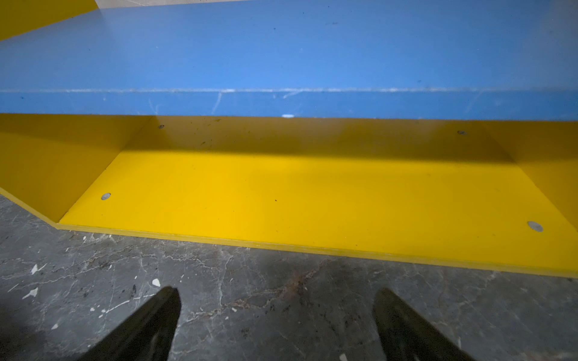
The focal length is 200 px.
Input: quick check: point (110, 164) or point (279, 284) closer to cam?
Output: Point (279, 284).
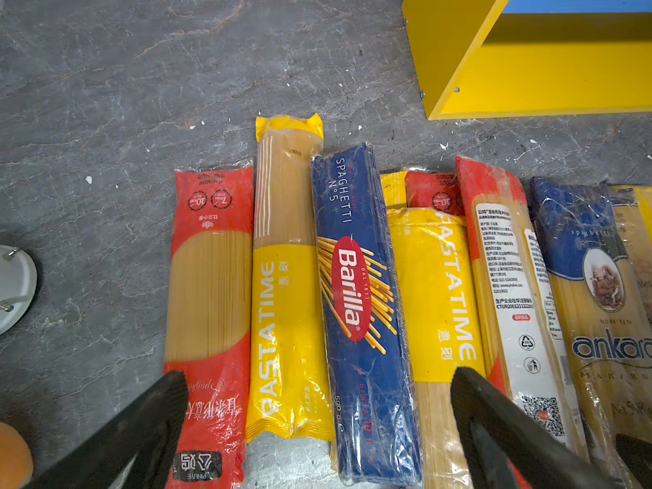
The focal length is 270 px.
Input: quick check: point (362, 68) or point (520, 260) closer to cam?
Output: Point (520, 260).
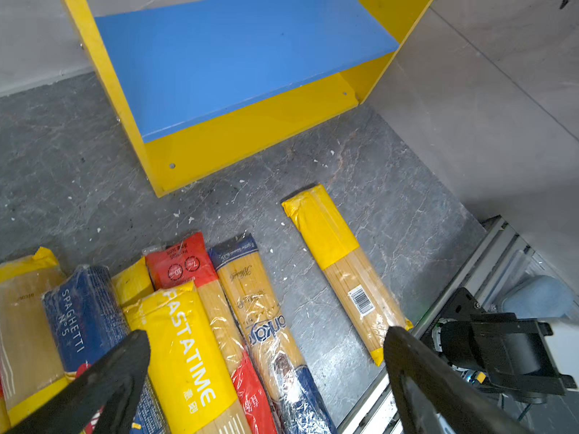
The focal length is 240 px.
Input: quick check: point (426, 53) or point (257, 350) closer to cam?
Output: Point (257, 350).
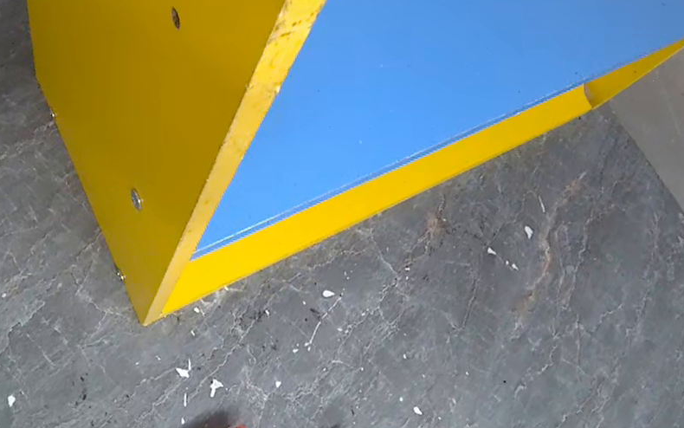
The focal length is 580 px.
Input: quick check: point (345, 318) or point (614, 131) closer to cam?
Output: Point (345, 318).
